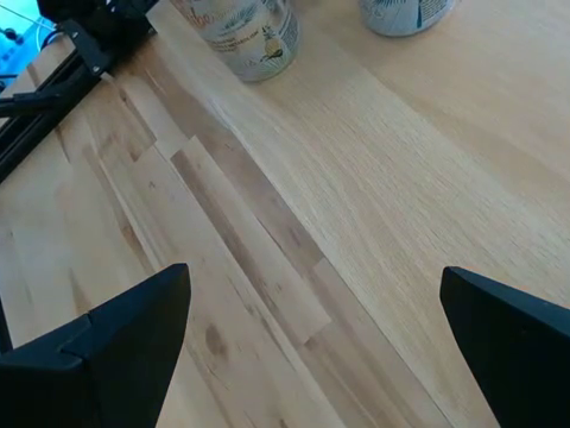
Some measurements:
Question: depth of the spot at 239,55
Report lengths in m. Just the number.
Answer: 0.236

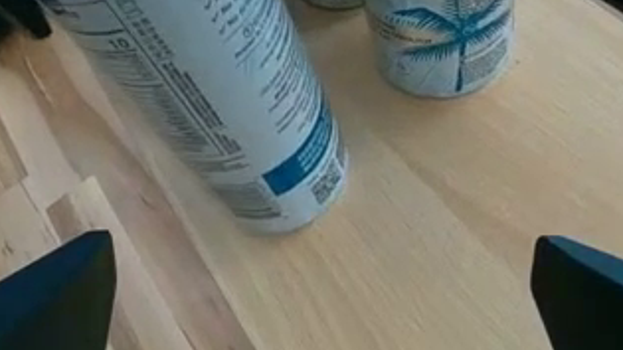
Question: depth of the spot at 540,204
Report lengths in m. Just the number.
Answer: 0.237

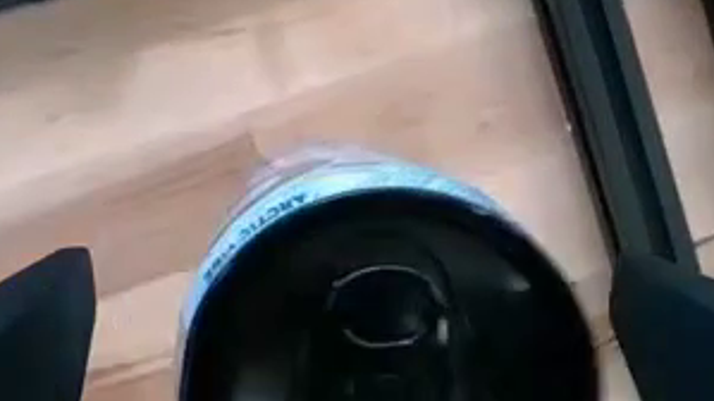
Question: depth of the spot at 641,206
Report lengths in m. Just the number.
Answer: 0.256

